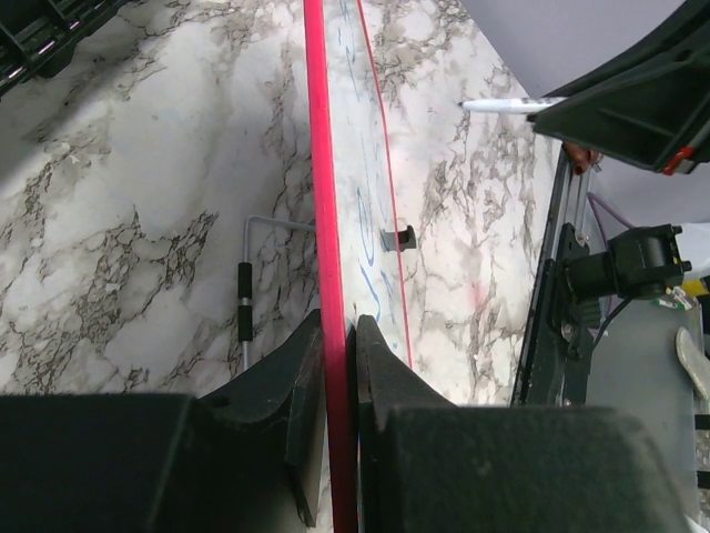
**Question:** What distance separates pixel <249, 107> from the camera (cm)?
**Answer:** That's 37.0 cm.

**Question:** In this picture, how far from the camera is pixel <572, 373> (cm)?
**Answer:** Its depth is about 58.8 cm.

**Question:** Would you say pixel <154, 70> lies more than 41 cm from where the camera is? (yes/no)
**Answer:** No

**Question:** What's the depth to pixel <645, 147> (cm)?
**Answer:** About 27.3 cm.

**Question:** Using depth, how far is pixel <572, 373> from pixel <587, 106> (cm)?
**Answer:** Straight line: 43.3 cm.

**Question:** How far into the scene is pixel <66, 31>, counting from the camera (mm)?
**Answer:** About 188 mm from the camera.

